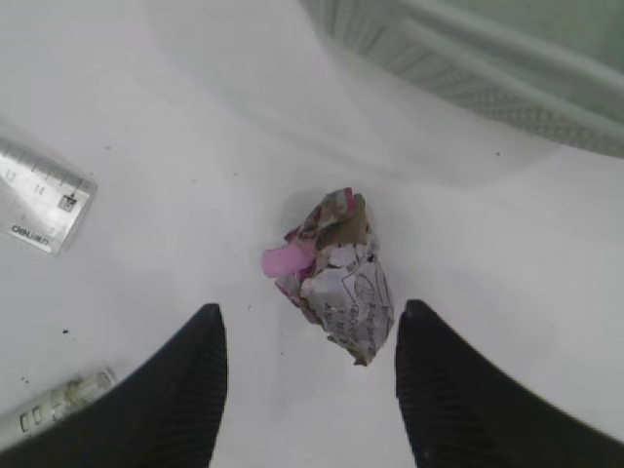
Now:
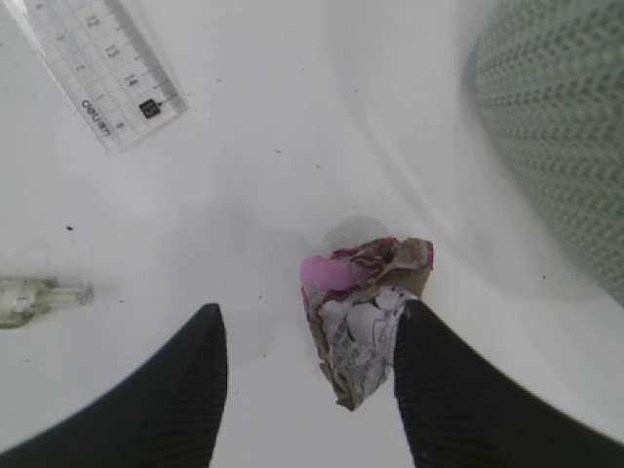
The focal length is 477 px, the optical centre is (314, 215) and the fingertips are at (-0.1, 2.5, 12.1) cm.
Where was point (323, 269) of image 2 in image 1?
[278, 258]
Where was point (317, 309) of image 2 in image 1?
[298, 293]
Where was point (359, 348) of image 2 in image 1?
[355, 306]
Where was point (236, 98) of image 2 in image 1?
[132, 154]
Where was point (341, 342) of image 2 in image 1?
[336, 310]
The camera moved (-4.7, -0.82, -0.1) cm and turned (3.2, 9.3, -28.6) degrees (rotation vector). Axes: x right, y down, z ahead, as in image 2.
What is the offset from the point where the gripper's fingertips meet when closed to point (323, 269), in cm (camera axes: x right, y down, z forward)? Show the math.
Same point in image 1: (278, 258)
Lens distortion: small
Without the rotation = (278, 258) rotated by (-3.2, -9.3, 28.6) degrees = (178, 243)
Parallax in x = 178 − 323 = -145 px
Pixels from centre = 178 − 314 = -136 px
Depth = (focal length × move right − pixels from centre × move ahead) / parallax = (477 × (-4.7) − (-136) × (-0.1)) / (-145) = (-2241.9 − 13.6) / (-145) = -2255.5 / (-145) = 15.6 cm
Right of the camera = (x − centre x) × depth / focal length = (323 − 314) × 15.6 / 477 = 0.3 cm
Down from the camera = (y − centre y) × depth / focal length = (269 − 215) × 15.6 / 477 = 1.8 cm
From the fingertips = (right, down, depth) − fingertips = (0.3, 1.8, 15.6) − (-0.1, 2.5, 12.1) = (0.4, -0.7, 3.5) cm
Between the fingers? no
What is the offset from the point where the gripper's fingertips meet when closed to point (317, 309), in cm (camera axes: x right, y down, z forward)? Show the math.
Same point in image 1: (298, 293)
Lens distortion: small
Without the rotation = (298, 293) rotated by (-3.2, -9.3, 28.6) degrees = (178, 285)
Parallax in x = 178 − 317 = -139 px
Pixels from centre = 178 − 314 = -136 px
Depth = (focal length × move right − pixels from centre × move ahead) / parallax = (477 × (-4.7) − (-136) × (-0.1)) / (-139) = (-2241.9 − 13.6) / (-139) = -2255.5 / (-139) = 16.2 cm
Right of the camera = (x − centre x) × depth / focal length = (317 − 314) × 16.2 / 477 = 0.1 cm
Down from the camera = (y − centre y) × depth / focal length = (309 − 215) × 16.2 / 477 = 3.2 cm
From the fingertips = (right, down, depth) − fingertips = (0.1, 3.2, 16.2) − (-0.1, 2.5, 12.1) = (0.2, 0.7, 4.1) cm
Between the fingers? no
